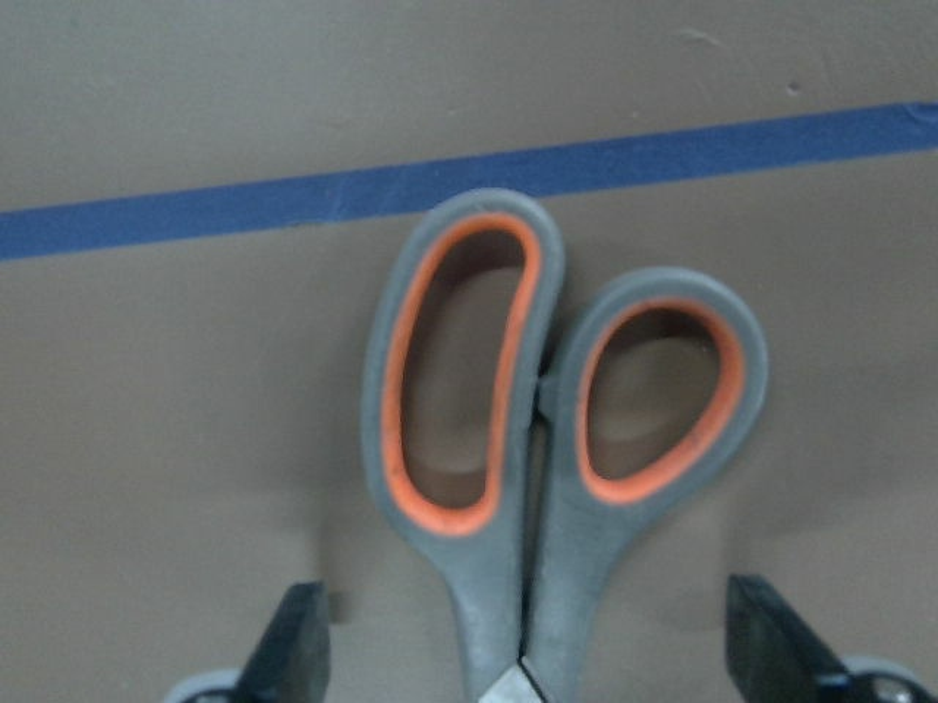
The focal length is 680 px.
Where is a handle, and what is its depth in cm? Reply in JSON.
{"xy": [471, 542], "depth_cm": 13.8}
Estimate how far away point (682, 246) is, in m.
0.141
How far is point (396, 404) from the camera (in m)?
0.143
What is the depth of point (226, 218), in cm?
14.2
